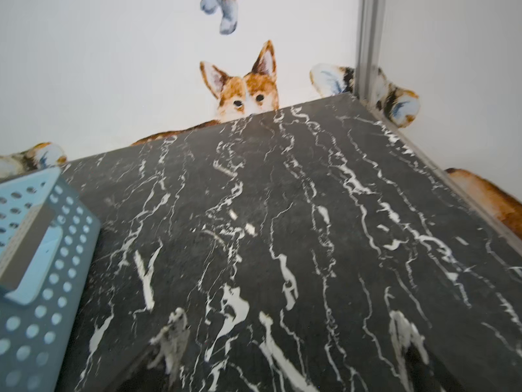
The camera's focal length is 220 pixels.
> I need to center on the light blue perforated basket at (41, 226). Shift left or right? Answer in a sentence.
Measured against the claw, the light blue perforated basket lies left.
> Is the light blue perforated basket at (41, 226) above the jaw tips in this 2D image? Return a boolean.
True.
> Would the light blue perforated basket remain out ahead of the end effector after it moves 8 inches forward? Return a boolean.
false
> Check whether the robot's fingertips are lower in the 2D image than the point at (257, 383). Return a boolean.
False.
